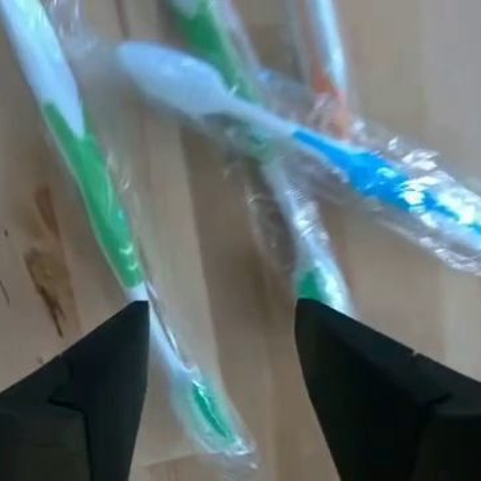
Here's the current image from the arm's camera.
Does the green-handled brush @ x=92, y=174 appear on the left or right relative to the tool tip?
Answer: Left
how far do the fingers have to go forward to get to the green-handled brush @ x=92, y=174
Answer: 3.6 cm
